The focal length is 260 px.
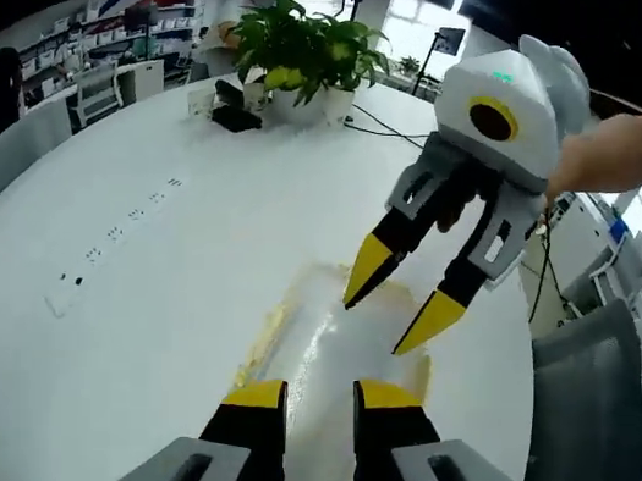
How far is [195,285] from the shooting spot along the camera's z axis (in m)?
0.242

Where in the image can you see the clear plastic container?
[328,348]

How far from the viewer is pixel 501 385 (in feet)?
0.704

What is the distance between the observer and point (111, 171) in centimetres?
35.3

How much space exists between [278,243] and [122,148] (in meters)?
0.449

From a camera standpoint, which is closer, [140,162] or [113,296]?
[113,296]

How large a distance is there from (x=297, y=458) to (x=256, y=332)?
0.120 metres

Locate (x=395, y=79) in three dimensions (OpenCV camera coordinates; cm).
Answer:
(99.1, -219.1, 290.2)

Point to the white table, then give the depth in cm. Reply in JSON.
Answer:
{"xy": [118, 363], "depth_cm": 16.3}

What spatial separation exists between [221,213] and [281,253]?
103mm

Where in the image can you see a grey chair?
(570, 412)

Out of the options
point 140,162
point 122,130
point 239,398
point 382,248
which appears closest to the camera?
point 239,398

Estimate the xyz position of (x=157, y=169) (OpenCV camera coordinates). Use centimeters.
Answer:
(-28.3, -13.1, 37.4)

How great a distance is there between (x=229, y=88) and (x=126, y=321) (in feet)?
2.022

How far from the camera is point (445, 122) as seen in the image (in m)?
0.128

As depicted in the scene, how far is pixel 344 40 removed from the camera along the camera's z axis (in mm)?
421

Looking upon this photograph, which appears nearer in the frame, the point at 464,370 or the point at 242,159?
the point at 464,370

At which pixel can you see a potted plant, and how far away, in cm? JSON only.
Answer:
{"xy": [301, 48], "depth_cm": 42.6}

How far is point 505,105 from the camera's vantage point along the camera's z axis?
0.272ft

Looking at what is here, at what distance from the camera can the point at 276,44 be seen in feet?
1.374

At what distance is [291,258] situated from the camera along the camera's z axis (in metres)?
0.292
